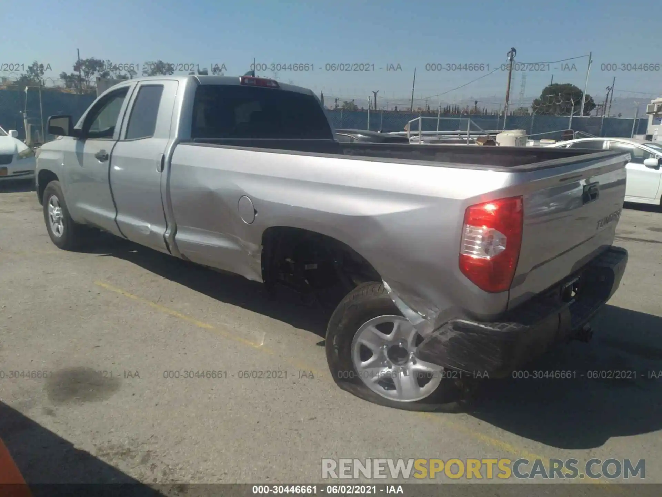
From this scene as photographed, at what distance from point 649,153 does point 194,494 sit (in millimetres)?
11862

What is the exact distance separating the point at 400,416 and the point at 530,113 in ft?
126

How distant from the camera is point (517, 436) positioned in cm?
319

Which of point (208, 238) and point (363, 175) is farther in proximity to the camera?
point (208, 238)

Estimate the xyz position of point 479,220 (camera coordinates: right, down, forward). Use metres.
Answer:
(0.72, -0.14, 2.65)

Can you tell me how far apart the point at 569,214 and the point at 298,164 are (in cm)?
164

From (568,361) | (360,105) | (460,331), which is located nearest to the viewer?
(460,331)

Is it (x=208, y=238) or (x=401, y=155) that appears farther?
(x=401, y=155)

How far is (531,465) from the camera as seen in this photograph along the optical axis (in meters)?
2.93

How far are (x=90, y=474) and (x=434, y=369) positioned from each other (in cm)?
193

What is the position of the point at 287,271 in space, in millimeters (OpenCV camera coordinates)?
(-324, 166, 4004)

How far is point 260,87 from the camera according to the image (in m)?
5.27

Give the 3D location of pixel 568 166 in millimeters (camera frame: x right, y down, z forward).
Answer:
(1348, -464, 3090)

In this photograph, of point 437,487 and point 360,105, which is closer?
point 437,487

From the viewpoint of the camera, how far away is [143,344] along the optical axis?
4.25 meters

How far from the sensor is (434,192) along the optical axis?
2781 mm

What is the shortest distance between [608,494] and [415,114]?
27.0 m

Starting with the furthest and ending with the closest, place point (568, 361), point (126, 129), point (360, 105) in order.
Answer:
point (360, 105) > point (126, 129) > point (568, 361)

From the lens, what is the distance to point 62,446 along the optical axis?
9.80 feet

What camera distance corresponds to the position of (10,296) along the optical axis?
5.21 m

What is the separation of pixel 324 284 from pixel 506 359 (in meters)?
1.61

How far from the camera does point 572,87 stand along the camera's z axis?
192ft

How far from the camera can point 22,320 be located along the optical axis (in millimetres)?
4656
